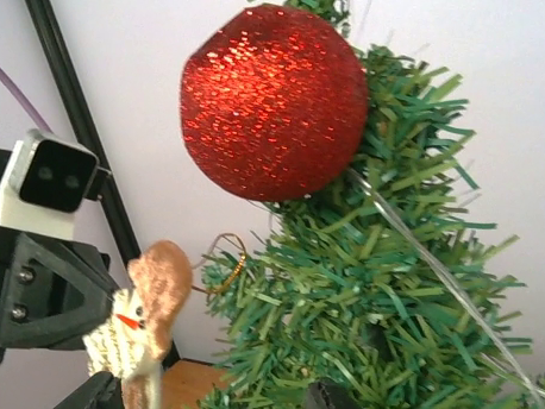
required jaw opening for the red bauble = 5 cm
the tree depth value = 15 cm
